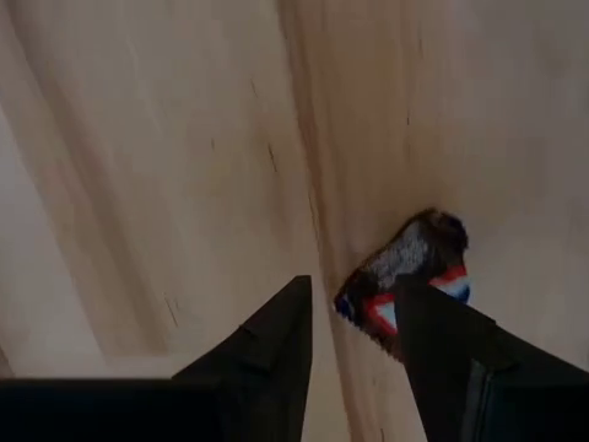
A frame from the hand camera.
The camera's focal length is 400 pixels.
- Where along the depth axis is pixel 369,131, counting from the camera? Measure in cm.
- Pixel 369,131 sits about 11.7 centimetres away.
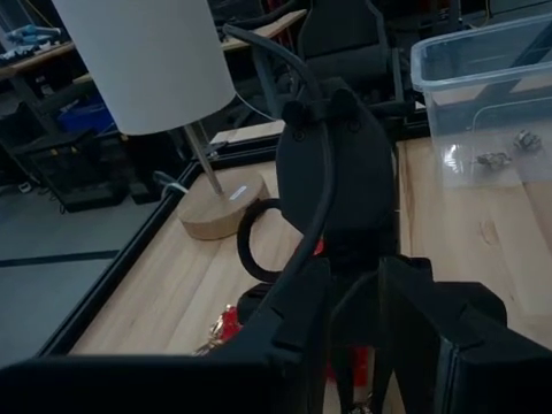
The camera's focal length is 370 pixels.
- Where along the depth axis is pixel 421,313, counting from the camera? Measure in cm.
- Pixel 421,313 sits about 6.9 centimetres away.
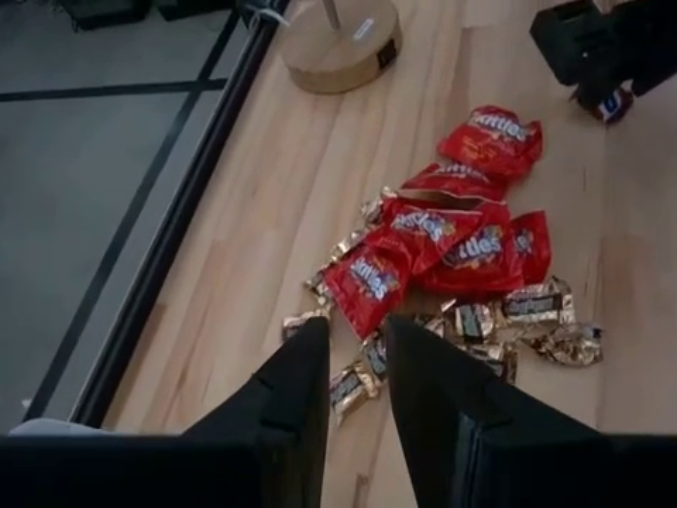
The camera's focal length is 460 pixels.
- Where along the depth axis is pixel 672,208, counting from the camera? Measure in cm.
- Pixel 672,208 sits about 36.0 centimetres away.
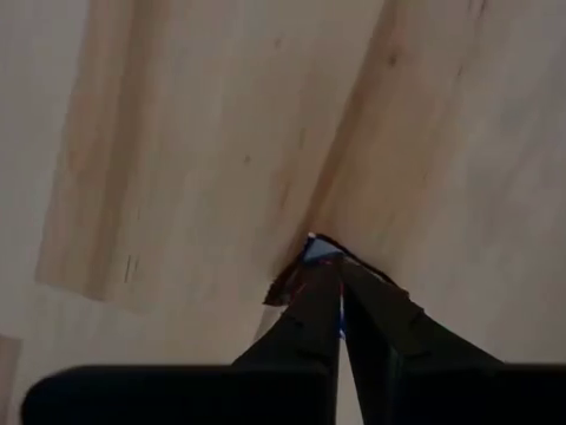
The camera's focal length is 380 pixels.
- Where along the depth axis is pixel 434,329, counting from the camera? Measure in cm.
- Pixel 434,329 sits about 6.6 centimetres away.
